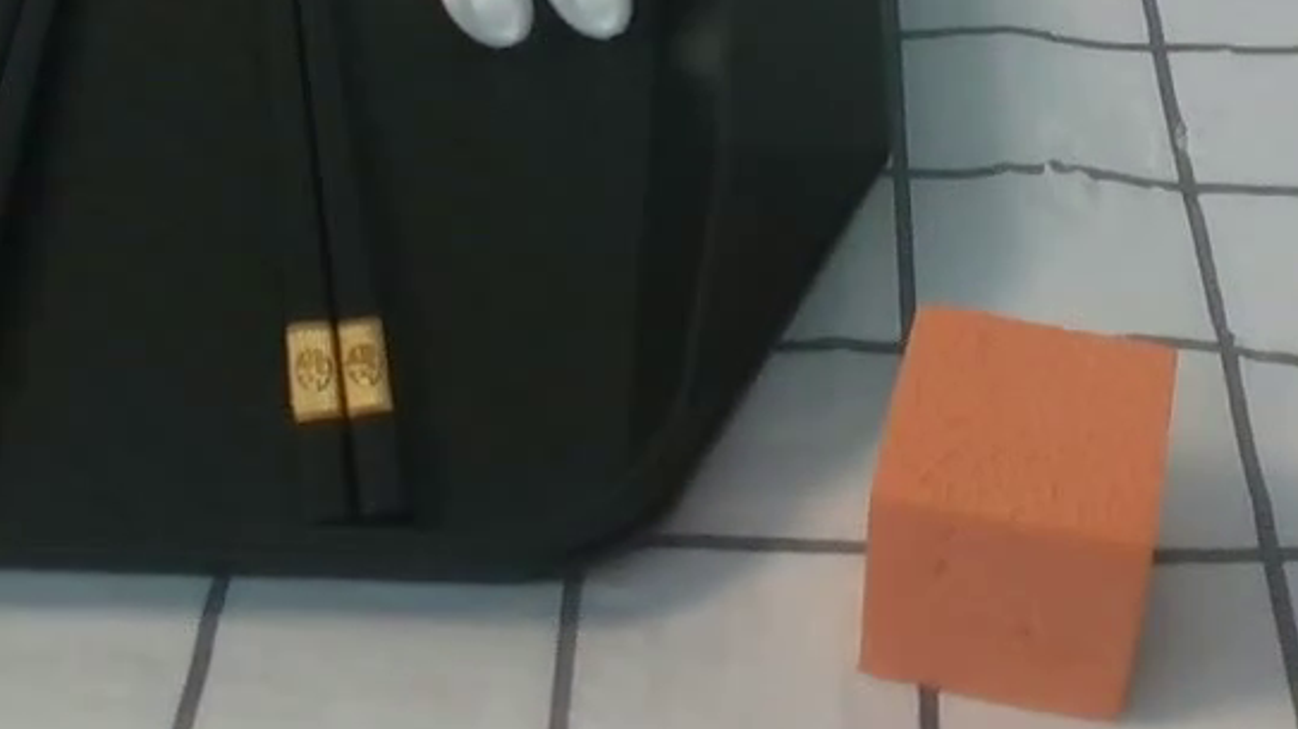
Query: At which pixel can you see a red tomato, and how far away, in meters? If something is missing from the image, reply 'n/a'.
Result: n/a
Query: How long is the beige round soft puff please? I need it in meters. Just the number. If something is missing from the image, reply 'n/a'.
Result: n/a
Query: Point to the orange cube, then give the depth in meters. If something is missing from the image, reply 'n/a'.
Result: [1019, 505], 0.246m
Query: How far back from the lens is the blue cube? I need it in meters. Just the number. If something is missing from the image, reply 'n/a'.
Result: n/a
